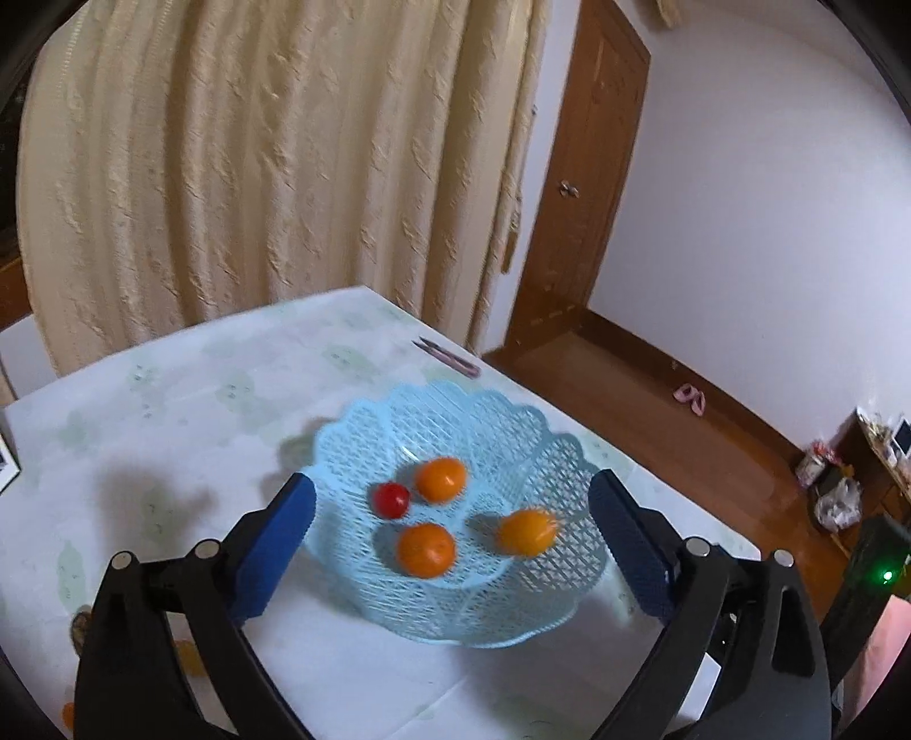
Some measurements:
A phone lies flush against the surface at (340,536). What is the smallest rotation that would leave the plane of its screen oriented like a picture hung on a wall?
around 41°

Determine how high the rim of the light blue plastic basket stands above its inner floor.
around 49 millimetres

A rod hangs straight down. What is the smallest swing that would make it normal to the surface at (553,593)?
around 54°

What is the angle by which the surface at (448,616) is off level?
around 46°

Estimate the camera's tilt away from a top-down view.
around 56°

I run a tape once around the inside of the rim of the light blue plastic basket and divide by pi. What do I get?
around 203 millimetres

